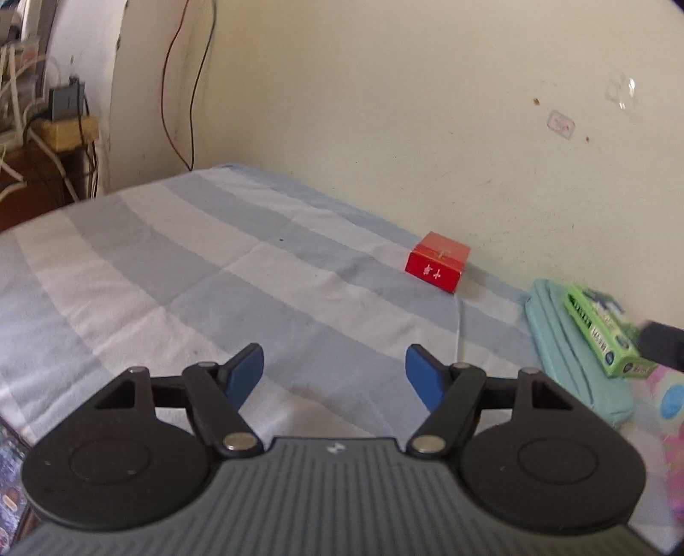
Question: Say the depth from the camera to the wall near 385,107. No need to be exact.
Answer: about 356 mm

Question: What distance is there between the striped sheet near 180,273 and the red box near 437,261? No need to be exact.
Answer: about 230 mm

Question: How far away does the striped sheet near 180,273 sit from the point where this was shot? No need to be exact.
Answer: about 222 mm

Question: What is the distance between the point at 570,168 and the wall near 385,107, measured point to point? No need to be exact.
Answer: about 244 mm

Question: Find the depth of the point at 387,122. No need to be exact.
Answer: about 364 mm

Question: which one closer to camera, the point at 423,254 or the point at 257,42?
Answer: the point at 423,254

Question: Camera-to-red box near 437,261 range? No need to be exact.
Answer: about 300 mm

